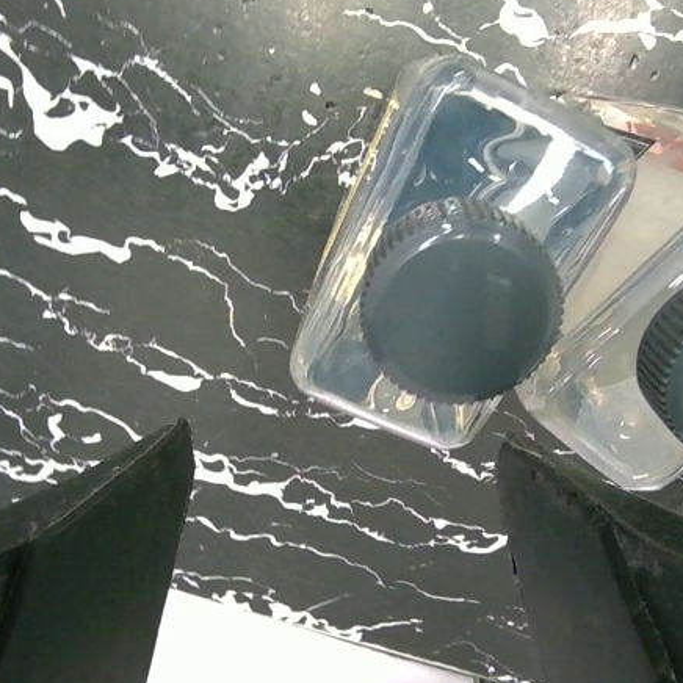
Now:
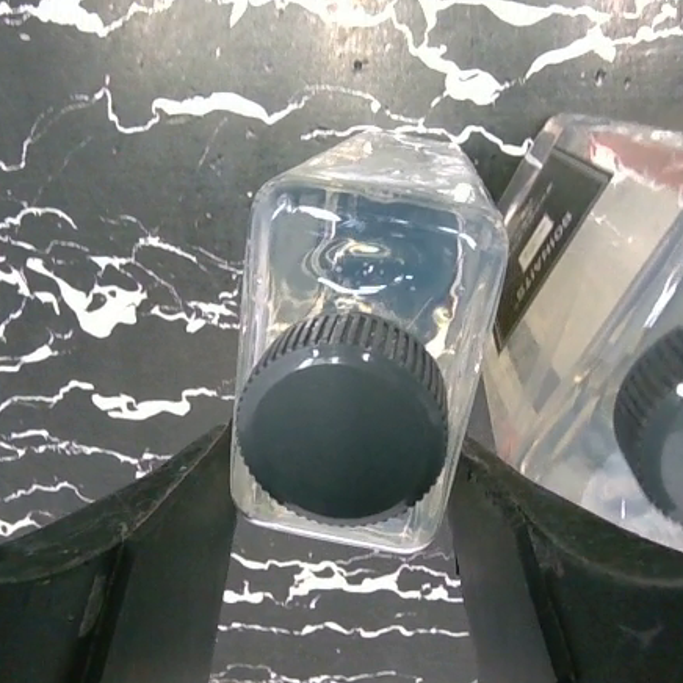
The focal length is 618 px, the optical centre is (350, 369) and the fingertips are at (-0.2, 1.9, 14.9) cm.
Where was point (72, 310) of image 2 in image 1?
[29, 109]
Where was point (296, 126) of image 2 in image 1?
out of view
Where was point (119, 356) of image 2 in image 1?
[68, 177]
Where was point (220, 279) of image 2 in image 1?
[208, 130]
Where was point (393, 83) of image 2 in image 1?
out of view
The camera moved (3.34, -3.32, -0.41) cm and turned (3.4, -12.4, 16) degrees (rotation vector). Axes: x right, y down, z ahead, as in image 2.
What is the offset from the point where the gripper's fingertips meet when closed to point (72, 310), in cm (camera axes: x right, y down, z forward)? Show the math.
Match in image 1: (29, 109)
Lens distortion: small
Corrected for the turn = (29, 109) rotated by (-3.4, 12.4, -16) degrees = (140, 242)
Parallax in x = 140 − 72 = 68 px
Pixels from centre = 140 − 350 = -210 px
Depth = (focal length × move right − pixels from centre × move ahead) ÷ parallax = (618 × 3.34 − (-210) × (-0.41)) ÷ 68 = (2064.12 − 86.1) ÷ 68 = 1978.02 ÷ 68 = 29.1 cm
Right of the camera = (x − centre x) × depth ÷ focal length = (72 − 350) × 29.1 ÷ 618 = -13.1 cm
Down from the camera = (y − centre y) × depth ÷ focal length = (310 − 369) × 29.1 ÷ 618 = -2.8 cm
From the fingertips = (right, down, depth) − fingertips = (-13.1, -2.8, 29.1) − (-0.2, 1.9, 14.9) = (-12.9, -4.7, 14.2) cm
If I closed now, would that point be between the fingertips? no
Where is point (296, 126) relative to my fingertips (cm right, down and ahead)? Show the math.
Match in image 1: out of view, so can't triangulate
Estimated depth ≈ 24.9 cm
Right of the camera = (x − centre x) × depth ÷ focal length = (296 − 350) × 24.9 ÷ 618 = -2.2 cm
Down from the camera = (y − centre y) × depth ÷ focal length = (126 − 369) × 24.9 ÷ 618 = -9.8 cm
From the fingertips = (right, down, depth) − fingertips = (-2.2, -9.8, 24.9) − (-0.2, 1.9, 14.9) = (-2.0, -11.7, 10.0) cm
If I closed now, would that point be between the fingertips? no
